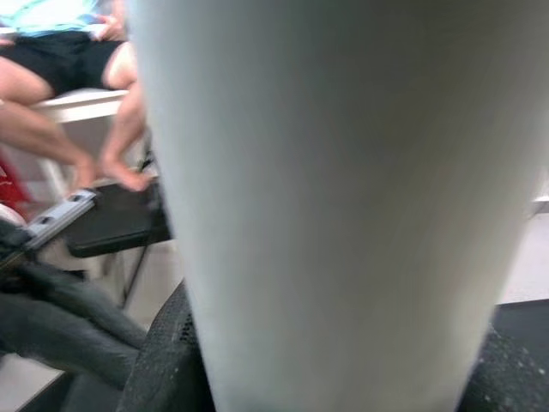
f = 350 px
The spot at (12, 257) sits 14.8 cm from the camera.
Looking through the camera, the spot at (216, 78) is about 4.2 cm away.
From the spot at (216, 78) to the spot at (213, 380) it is 5.3 cm.
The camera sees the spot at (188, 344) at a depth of 6.4 cm.
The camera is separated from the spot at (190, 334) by 6.5 cm.
